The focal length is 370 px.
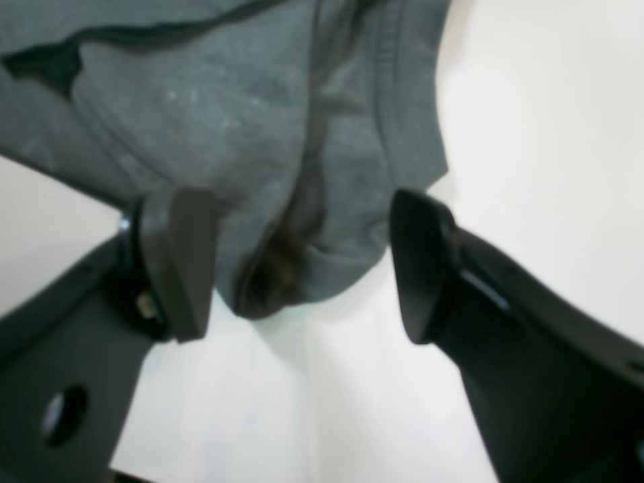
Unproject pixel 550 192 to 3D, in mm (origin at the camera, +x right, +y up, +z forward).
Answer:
(108, 23, 180)

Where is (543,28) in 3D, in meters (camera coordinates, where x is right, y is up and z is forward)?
(0.106, 0.102, 0.181)

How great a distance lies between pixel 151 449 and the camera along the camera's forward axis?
0.165 metres

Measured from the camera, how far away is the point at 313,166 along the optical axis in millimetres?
168

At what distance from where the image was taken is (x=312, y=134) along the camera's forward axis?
0.168m

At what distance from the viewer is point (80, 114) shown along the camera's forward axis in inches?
6.28

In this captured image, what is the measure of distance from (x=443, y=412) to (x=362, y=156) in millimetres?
123

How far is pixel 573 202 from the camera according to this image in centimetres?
18.0

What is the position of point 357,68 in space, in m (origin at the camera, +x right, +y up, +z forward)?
(0.016, 0.081, 0.173)

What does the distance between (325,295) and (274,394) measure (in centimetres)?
5.3

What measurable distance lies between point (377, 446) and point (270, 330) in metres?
0.073

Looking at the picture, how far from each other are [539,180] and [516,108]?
0.119 ft

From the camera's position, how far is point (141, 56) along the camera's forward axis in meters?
0.164

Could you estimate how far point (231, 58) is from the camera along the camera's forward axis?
165 mm

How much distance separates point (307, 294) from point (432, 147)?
8.8 cm

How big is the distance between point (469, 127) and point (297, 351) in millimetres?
133

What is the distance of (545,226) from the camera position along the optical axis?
0.179m

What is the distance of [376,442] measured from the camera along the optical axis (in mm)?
171
